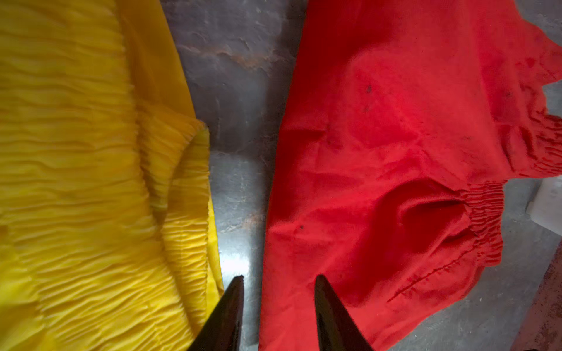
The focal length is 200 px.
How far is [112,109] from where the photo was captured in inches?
2.94

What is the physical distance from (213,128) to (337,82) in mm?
77

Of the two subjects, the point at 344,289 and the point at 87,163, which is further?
the point at 344,289

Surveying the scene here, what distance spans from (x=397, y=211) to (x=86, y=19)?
0.202 metres

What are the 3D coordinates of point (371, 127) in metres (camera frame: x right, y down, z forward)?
(0.059, -0.028, 0.126)

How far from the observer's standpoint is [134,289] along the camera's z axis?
9.5cm

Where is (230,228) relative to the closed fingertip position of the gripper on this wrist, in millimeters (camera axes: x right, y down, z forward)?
(-33, -15, 44)

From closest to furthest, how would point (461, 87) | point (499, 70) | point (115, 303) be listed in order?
point (115, 303)
point (461, 87)
point (499, 70)

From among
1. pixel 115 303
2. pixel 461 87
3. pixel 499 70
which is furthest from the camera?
pixel 499 70

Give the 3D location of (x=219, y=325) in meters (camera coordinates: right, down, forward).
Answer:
(-0.020, 0.048, 0.066)

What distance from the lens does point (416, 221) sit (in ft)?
0.552

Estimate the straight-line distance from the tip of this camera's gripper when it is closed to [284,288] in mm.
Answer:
37

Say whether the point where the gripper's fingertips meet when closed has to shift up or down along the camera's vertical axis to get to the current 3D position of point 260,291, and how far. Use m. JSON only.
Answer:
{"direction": "down", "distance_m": 0.038}

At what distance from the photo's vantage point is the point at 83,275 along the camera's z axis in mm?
86

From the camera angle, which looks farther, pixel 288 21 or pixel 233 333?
pixel 288 21

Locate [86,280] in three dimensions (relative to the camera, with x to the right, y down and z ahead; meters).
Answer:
(-0.085, 0.044, 0.087)

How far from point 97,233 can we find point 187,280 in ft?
0.178

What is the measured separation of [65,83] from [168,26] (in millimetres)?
55

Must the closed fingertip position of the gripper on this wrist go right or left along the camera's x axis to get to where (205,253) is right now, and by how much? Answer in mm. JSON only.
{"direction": "left", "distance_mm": 44}

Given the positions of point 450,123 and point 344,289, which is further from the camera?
point 344,289

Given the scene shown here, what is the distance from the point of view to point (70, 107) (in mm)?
69

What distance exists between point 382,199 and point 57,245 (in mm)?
195

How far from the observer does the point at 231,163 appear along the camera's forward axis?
129 mm

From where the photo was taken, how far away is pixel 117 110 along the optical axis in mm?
76

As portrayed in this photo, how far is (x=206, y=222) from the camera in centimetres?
11.8

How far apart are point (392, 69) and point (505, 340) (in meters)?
0.690

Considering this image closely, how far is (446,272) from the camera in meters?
0.216
